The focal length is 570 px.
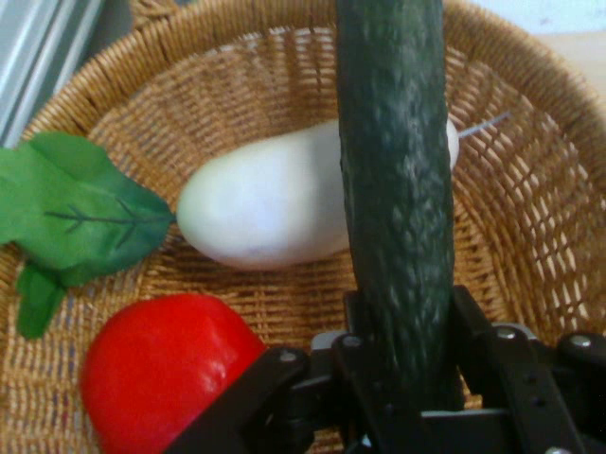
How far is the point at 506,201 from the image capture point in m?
0.27

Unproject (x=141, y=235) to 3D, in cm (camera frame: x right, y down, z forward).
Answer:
(-6.8, 0.4, 24.3)

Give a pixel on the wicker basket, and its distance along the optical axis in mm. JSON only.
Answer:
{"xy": [530, 188], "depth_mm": 254}

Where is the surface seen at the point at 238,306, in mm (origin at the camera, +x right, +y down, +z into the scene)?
(-32, 39, 277)

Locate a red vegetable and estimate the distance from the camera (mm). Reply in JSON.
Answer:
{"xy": [160, 370], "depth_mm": 213}

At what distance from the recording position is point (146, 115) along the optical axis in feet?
0.87

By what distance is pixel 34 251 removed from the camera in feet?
0.72

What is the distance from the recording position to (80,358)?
0.25 metres

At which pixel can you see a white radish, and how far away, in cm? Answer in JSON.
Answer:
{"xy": [265, 213], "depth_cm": 23.8}

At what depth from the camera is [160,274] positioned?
285 millimetres

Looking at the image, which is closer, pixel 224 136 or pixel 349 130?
pixel 349 130

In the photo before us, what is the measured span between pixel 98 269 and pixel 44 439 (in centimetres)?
7.2

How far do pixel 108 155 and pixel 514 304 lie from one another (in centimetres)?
18.7

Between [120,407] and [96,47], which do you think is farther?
[96,47]

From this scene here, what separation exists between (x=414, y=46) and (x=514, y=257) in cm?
13.9

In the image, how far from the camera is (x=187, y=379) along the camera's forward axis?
0.21 meters

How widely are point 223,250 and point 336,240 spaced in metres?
0.05

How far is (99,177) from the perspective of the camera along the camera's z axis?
234 mm

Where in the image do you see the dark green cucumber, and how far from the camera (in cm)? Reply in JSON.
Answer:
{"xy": [392, 180], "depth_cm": 16.1}

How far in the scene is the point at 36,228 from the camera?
0.712 ft

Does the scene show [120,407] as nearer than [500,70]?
Yes

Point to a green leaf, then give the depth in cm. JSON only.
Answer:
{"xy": [71, 213], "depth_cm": 22.7}
